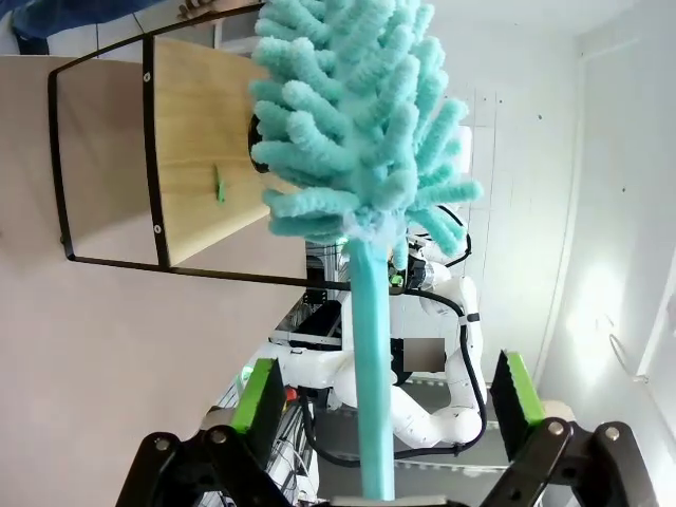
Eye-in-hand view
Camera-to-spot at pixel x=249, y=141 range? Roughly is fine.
428 millimetres
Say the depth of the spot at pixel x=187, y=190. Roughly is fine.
326 millimetres
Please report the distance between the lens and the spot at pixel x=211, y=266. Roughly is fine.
662 millimetres
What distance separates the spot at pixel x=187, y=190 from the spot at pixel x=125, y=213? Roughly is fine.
184 millimetres
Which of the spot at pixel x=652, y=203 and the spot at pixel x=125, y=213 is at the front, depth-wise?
the spot at pixel x=125, y=213
